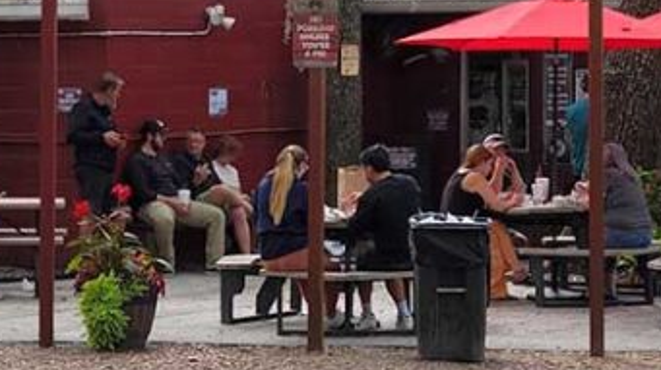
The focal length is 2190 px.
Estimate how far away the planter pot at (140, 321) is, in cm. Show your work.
Endpoints: (148, 291), (137, 351)
Real size ≈ 36.6 cm
Apparent size = √((148 - 137)² + (351 - 291)²) = 61 px
Depth = focal length · real size / apparent size = 2190 · 36.6 / 61 = 1314.0 cm
